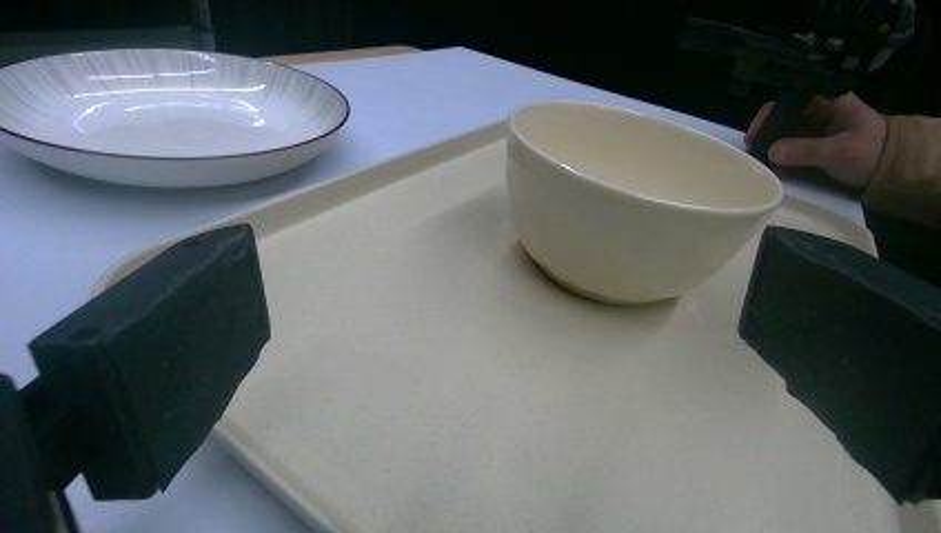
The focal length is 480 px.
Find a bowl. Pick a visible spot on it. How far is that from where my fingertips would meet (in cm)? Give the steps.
Where the fingertips would meet: at (514, 294), depth: about 11.2 cm
Bowl: at (633, 200), depth: about 16.7 cm
Forward = object depth - fingertip depth = 16.7 - 11.2 = 5.5 cm
Right of the fingertips: about 4.7 cm
Down from the fingertips: about -2.9 cm
Total distance = sqrt(forward^2 + right^2 + down^2) = sqrt(5.5^2 + 4.7^2 + (-2.9)^2) = 7.8 cm
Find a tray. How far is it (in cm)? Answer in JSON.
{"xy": [444, 389], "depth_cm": 16.1}
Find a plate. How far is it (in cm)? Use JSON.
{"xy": [167, 109], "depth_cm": 30.5}
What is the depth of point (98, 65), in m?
0.29
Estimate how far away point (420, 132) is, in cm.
36.9
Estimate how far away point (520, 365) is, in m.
0.18
